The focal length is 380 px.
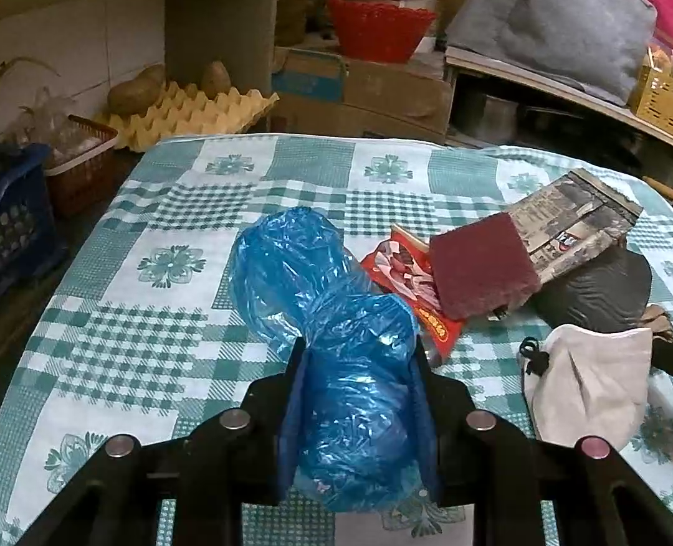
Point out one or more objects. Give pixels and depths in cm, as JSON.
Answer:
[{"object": "egg tray", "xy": [189, 113], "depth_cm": 59.1}, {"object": "printed packet", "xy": [575, 225], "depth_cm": 21.1}, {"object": "grey cushion", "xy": [550, 14], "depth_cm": 61.8}, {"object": "red snack wrapper", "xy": [410, 275], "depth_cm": 24.2}, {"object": "white mask", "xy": [587, 384], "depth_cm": 17.2}, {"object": "black bag", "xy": [600, 287], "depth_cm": 19.8}]

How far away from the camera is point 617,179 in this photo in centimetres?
43.2

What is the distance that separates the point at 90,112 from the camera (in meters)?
0.55

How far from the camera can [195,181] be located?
1.095 ft

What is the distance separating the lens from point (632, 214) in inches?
7.14

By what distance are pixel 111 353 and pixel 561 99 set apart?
1.04 meters

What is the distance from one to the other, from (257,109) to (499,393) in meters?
0.61

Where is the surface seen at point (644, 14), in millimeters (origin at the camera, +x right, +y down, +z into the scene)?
(699, -586, 506)

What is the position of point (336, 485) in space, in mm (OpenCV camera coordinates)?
(-1, 56, 91)

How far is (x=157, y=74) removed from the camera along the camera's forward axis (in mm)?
612

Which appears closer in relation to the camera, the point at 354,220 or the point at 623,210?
the point at 623,210

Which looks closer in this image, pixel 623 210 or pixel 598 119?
pixel 623 210

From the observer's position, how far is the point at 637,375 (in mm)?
175

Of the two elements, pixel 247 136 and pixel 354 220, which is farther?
pixel 247 136

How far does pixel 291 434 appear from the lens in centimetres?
8.3

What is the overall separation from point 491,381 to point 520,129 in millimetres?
946

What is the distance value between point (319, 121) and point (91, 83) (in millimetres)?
460

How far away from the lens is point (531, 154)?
1.342ft
